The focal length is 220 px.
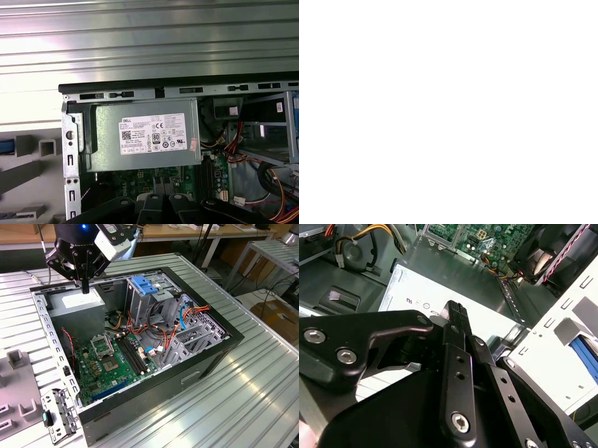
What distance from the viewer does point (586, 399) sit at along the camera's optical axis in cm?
51.4

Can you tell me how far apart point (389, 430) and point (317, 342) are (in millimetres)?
37

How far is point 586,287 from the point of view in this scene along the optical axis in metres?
0.182

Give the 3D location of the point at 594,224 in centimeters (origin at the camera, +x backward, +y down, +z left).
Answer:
(-16.8, -8.6, -11.2)

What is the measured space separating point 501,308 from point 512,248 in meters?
0.129

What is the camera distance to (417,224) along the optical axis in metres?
0.295

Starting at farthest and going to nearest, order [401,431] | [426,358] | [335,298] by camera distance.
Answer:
1. [335,298]
2. [426,358]
3. [401,431]

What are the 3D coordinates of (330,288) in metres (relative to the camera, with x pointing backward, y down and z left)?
(-0.208, -0.046, 0.115)

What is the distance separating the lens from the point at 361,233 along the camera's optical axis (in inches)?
10.12

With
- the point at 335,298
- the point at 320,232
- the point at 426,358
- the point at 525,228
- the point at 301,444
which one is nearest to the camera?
the point at 426,358

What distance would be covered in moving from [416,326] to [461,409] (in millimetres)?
50

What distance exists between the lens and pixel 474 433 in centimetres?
6.4

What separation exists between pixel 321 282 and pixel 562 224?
0.285 metres

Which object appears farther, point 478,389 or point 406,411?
point 478,389

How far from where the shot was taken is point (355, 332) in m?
0.082

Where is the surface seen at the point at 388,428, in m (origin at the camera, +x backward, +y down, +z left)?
(-0.061, 0.026, 0.017)

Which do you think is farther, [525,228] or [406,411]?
[525,228]

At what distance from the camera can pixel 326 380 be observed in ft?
0.219

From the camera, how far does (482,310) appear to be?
215 millimetres

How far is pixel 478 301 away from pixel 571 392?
0.417 metres

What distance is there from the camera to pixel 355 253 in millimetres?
330

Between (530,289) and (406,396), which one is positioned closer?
(406,396)

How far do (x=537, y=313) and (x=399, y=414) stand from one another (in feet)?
0.675
